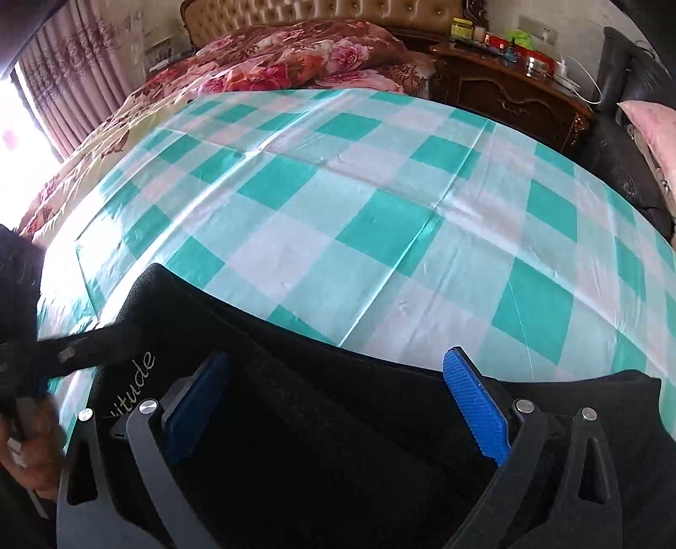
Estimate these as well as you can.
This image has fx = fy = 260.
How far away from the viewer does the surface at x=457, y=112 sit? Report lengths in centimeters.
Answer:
25.7
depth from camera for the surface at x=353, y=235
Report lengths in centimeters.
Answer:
17.6
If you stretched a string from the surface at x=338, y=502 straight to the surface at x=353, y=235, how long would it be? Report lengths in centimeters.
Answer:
16.0
